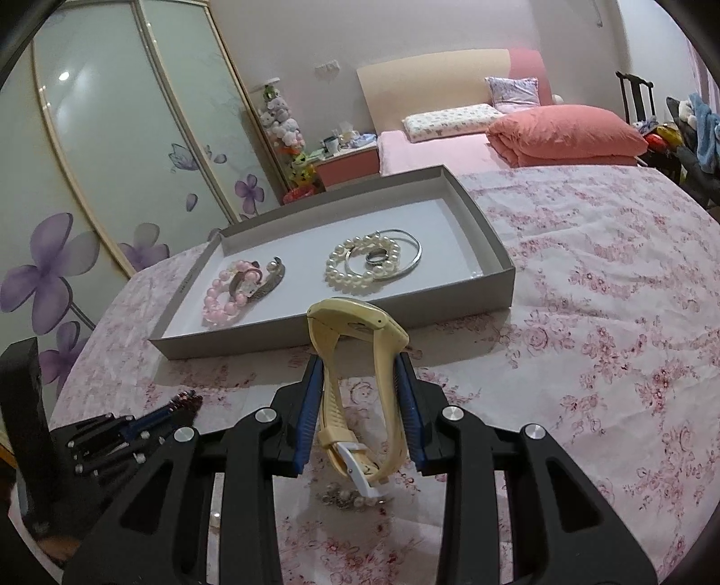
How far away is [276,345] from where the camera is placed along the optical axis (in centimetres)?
20.2

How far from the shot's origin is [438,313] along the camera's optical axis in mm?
172

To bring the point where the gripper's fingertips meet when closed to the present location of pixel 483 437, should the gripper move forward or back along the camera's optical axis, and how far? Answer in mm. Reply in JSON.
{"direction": "back", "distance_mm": 65}

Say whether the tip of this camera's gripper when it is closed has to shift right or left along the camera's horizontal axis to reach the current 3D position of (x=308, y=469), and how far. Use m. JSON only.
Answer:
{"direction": "left", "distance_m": 0.030}

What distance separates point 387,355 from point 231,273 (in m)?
0.257

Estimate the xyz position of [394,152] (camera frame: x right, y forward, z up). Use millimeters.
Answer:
(199, 1445, 800)

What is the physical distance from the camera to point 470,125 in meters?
1.358

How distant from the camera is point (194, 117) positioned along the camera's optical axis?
3.823ft

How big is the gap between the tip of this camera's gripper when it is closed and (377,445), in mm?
48

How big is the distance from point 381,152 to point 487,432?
5.680ft

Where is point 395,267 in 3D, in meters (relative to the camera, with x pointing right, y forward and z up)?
(0.030, 0.234, 0.021)

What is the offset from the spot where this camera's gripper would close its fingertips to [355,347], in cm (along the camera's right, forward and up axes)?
(-0.4, 5.9, -0.1)

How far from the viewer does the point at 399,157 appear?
1364mm

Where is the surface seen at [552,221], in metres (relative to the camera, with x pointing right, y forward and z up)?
(0.190, 0.218, 0.070)

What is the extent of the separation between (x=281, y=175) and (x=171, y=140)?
115.8 centimetres

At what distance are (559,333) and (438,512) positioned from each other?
0.128 metres

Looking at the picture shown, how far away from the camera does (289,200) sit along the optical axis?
1.897 meters

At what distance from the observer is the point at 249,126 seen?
5.737 ft

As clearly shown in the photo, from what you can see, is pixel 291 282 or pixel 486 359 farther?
pixel 291 282

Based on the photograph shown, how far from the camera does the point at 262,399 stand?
0.178 meters

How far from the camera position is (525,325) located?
15.7 cm

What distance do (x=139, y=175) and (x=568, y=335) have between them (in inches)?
56.99

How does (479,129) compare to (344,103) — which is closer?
(479,129)

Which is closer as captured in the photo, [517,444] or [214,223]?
[517,444]

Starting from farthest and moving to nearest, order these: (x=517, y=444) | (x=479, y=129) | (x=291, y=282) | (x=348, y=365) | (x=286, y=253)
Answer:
(x=479, y=129)
(x=286, y=253)
(x=291, y=282)
(x=348, y=365)
(x=517, y=444)

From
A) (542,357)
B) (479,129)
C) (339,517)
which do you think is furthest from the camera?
(479,129)

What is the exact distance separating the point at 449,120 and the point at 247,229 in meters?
1.592
